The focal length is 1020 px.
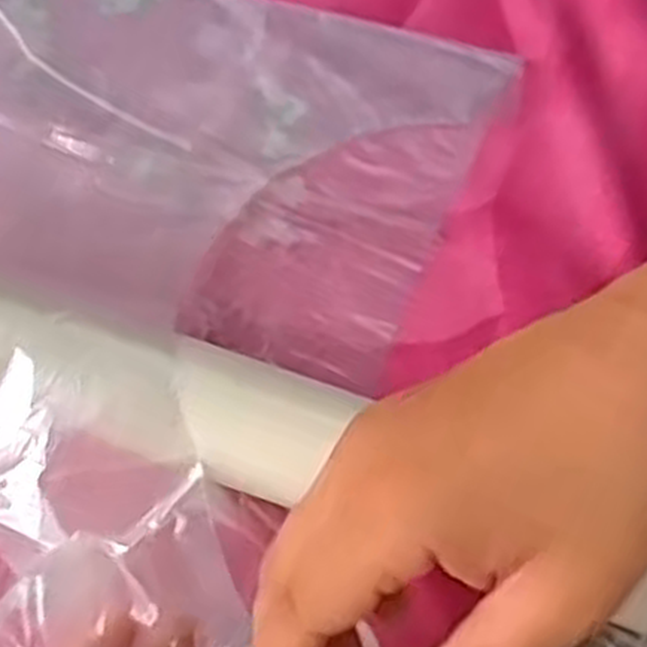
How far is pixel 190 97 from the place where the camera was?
36.5 cm

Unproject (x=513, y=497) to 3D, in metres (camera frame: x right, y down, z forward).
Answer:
(0.040, 0.038, 0.221)

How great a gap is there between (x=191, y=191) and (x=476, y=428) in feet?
0.54

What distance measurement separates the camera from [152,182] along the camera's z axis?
35.2 centimetres

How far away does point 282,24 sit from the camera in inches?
14.77

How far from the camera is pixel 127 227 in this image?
34.5cm

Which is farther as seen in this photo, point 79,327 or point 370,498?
point 79,327

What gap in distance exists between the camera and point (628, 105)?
0.38 metres

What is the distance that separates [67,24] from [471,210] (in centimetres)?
15.5

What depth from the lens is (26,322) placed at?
296 mm

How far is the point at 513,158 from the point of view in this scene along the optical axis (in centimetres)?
36.8

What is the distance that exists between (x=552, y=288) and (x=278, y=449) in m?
0.12

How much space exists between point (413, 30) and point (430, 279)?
0.09 metres

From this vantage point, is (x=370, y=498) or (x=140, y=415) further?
(x=140, y=415)

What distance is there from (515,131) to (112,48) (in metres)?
0.14

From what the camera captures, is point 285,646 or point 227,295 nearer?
point 285,646

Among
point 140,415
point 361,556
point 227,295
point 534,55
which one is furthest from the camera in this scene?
point 534,55

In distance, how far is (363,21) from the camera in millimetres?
377

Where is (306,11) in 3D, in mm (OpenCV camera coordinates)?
(-8, -107, 377)

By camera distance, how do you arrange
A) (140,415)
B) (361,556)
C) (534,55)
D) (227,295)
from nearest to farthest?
(361,556), (140,415), (227,295), (534,55)

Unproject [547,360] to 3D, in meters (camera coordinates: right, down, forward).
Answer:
(0.049, 0.009, 0.236)

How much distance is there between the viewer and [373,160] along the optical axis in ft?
1.19
